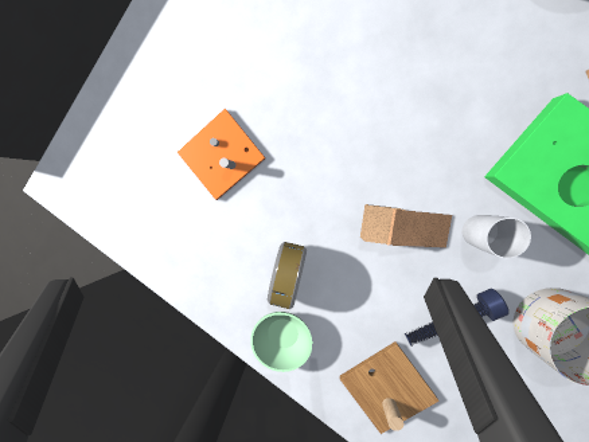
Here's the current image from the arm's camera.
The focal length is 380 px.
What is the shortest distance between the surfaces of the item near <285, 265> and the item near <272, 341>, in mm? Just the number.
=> 11
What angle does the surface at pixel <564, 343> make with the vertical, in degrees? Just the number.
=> 89
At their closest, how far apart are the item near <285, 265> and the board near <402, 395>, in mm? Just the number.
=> 134
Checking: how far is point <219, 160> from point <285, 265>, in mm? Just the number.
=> 176
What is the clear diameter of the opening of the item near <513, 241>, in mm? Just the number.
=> 43
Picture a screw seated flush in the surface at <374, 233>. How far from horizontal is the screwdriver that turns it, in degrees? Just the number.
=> 90
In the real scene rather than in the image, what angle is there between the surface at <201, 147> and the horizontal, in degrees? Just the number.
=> 0
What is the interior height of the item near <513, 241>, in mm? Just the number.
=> 71
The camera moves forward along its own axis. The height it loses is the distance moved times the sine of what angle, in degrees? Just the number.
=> 85
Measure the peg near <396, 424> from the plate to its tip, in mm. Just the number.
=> 46
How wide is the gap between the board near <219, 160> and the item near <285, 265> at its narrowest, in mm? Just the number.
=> 106
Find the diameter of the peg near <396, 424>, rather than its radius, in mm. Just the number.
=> 19
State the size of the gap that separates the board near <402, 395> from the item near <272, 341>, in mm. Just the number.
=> 63
